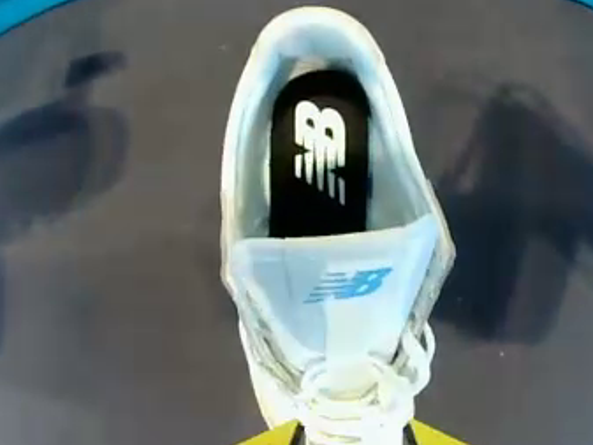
I need to know which is nearer the camera, the point at (x=234, y=208) or the point at (x=234, y=356).
point at (x=234, y=208)
Figure out whether the point at (x=365, y=167) or the point at (x=446, y=145) is nearer the camera.
point at (x=365, y=167)
What's the z-distance of the point at (x=101, y=396) from the camera (m)? Just the number.
0.258
Please give distance of the point at (x=446, y=145) from the point at (x=234, y=356). Report lengths in m. Just the number.
0.213
Tell me how far into the scene the point at (x=69, y=271) sits, measured from the camera. Report lengths in m. Just the number.
0.259
Depth estimate for the point at (x=509, y=131), please. Report lengths in m. Just the number.
0.241
Could you work out the distance between the point at (x=101, y=396) and the point at (x=234, y=208) (m)? Just the number.
0.223
